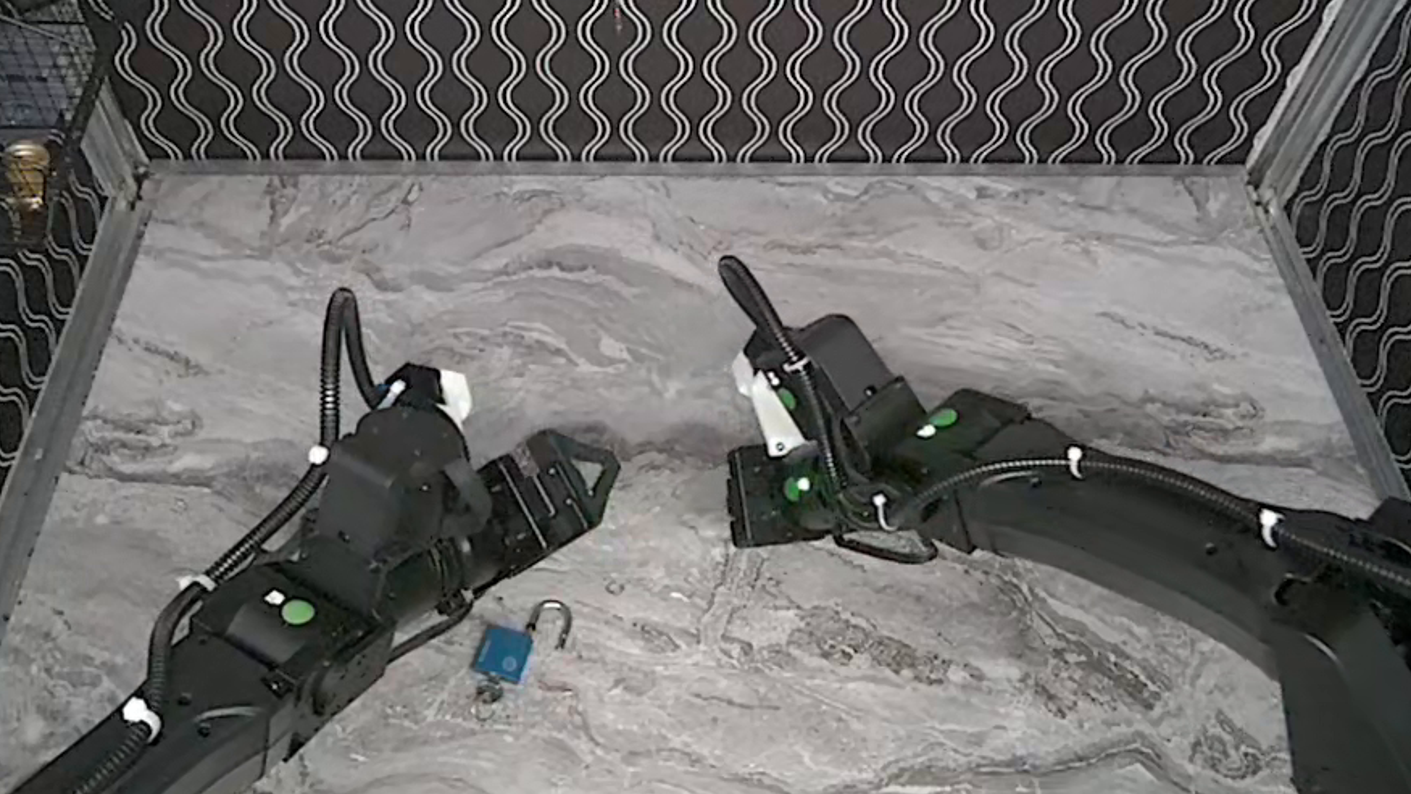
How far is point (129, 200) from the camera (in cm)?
123.4
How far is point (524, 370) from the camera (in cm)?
107.5
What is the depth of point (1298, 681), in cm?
48.9
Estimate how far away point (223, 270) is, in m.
1.144
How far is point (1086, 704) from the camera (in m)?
0.888
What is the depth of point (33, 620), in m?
0.929
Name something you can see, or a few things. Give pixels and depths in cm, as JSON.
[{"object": "blue padlock", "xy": [503, 654], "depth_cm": 90.2}, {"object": "brass padlock in basket", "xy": [28, 160], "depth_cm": 82.2}]
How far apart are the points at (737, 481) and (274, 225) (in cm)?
60.6
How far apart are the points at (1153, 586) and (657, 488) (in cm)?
50.2
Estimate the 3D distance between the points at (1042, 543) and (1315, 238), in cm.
78.8
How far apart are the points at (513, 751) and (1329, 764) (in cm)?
54.9
